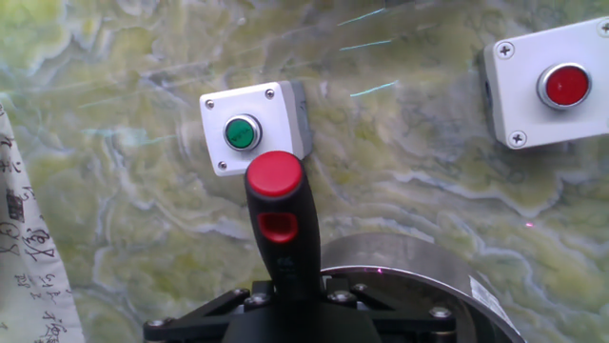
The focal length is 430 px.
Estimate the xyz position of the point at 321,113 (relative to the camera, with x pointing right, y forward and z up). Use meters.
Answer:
(0.013, 0.404, 0.050)

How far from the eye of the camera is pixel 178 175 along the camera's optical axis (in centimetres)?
45.1

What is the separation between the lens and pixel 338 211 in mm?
420

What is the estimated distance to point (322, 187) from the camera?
0.419m

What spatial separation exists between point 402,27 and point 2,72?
426mm

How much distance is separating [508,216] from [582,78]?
154mm

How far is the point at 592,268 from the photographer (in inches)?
14.81

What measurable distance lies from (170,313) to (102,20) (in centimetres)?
32.3

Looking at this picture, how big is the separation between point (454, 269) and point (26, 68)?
472mm

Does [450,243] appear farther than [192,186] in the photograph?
No

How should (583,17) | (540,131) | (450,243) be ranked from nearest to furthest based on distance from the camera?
(540,131) < (583,17) < (450,243)

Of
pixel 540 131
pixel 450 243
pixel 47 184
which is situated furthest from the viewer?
pixel 47 184

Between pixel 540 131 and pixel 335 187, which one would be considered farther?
pixel 335 187

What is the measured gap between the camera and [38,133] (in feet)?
1.562

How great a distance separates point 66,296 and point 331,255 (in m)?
0.372

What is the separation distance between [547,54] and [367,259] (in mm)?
180

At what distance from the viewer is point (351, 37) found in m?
0.384

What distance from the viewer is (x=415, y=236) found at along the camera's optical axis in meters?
0.407

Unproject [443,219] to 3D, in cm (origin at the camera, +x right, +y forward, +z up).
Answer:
(12.6, 39.8, -4.8)

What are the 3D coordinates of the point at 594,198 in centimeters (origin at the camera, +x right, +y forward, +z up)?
(24.2, 36.5, -2.6)

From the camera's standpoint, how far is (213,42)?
0.414 m

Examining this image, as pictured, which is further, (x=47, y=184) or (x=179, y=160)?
(x=47, y=184)

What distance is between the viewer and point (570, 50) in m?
0.276
